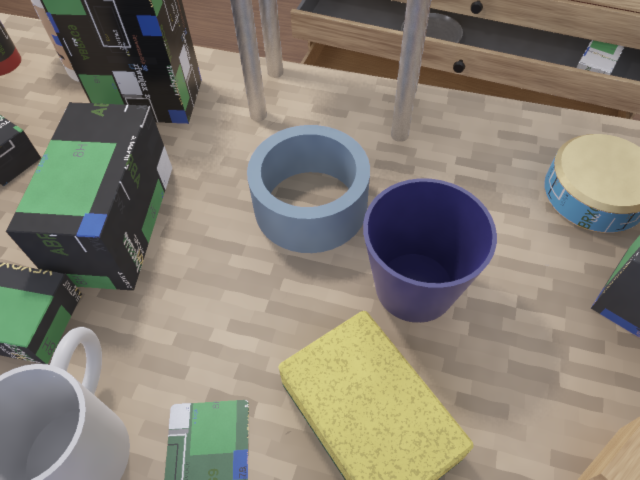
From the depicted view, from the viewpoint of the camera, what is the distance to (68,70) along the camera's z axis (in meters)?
0.56

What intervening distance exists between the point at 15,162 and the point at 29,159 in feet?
0.04

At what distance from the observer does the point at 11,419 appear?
1.106 ft

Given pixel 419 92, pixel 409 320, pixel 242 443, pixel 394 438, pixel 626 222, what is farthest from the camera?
pixel 419 92

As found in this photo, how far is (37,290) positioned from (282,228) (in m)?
0.18

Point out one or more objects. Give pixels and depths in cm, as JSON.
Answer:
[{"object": "box", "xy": [95, 196], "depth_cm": 38.8}]

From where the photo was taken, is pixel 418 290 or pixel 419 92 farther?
pixel 419 92

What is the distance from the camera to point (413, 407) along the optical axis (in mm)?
342

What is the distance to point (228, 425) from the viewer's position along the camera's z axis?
372mm

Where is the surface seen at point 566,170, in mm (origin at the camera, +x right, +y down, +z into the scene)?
(200, -56, 445)

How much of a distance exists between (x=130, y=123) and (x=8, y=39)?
9.98 inches

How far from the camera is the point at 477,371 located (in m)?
0.39

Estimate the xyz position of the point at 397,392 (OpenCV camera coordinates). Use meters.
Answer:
(0.049, 0.097, 0.347)

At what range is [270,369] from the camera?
394 millimetres

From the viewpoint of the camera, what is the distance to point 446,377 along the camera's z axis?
0.39 metres

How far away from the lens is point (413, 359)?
0.40 m

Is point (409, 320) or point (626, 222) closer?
point (409, 320)

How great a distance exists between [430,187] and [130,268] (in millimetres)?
234
